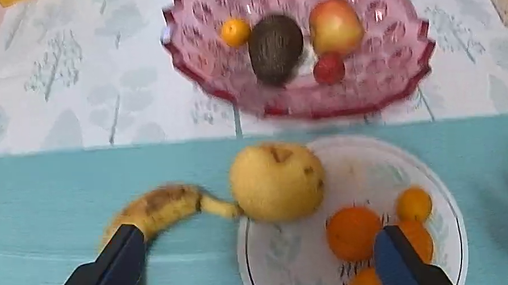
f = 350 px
Query: Can I get the width of the dark oval avocado? Answer in inches.
Result: Measured across, the dark oval avocado comes to 2.1in.
Query: distance from the dark oval avocado @ 277,39 to the white plate @ 293,277? Answer in inches.
Result: The distance from the dark oval avocado @ 277,39 to the white plate @ 293,277 is 8.7in.
Query: Please identify which of the dark oval avocado and the banana @ 164,205 is nearest the camera.
Result: Comparing the dark oval avocado and the banana @ 164,205, the smaller distance from the camera belongs to the banana.
